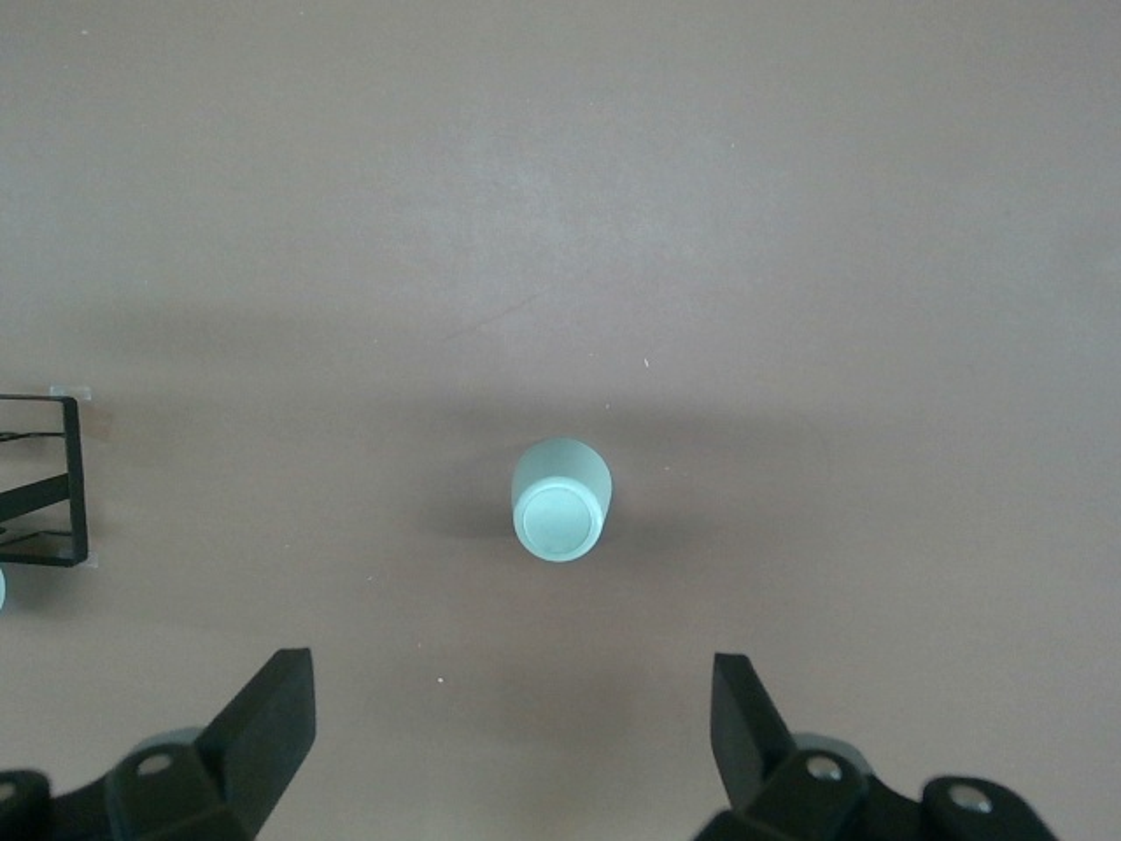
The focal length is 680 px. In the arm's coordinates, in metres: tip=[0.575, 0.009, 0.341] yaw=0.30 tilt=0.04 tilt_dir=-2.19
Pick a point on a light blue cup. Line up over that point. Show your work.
Light blue cup: pixel (563, 480)
Going straight down, the gripper lands at: (559, 441)
Gap right in the image ≈ 0.003 m
Gap up in the image ≈ -0.013 m
Image right, in the arm's axes = (cos(yaw), sin(yaw)) = (cos(0.30), sin(0.30)) = (0.955, 0.296)
Image up, in the arm's axes = (-sin(yaw), cos(yaw)) = (-0.296, 0.955)
Move = gap right × image right + gap up × image up = 0.003 × (0.955, 0.296) + (-0.013) × (-0.296, 0.955) = (0.007, -0.012) m
Goal = tip + move = (0.575, 0.009) + (0.007, -0.012) = (0.582, -0.003) m
Length of the move = √(0.007² + (-0.012)²) = 0.014 m
Lined up already (within 0.02 m)? 0.014 < 0.02, so yes
